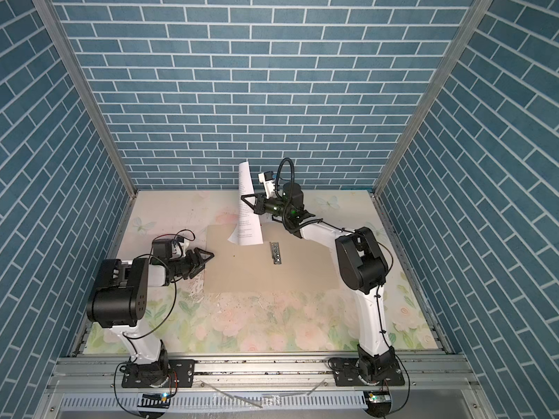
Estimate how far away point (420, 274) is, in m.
0.984
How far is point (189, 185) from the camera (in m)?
1.268
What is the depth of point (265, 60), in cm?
83.1
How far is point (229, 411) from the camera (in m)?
0.696
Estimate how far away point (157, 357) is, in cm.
64.1
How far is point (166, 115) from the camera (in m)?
0.983
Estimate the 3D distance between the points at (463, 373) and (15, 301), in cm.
125.5
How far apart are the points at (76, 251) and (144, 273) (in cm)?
48.5
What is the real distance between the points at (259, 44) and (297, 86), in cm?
19.1
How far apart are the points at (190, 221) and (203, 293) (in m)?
0.340
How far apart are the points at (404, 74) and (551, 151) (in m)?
0.479
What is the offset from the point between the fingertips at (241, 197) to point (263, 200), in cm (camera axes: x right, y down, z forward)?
7.4, 1.6, -8.3
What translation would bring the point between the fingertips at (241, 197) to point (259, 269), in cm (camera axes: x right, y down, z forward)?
6.6, 26.6, 1.9
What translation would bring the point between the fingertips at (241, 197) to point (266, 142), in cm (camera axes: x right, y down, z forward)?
10.3, -23.6, 13.9
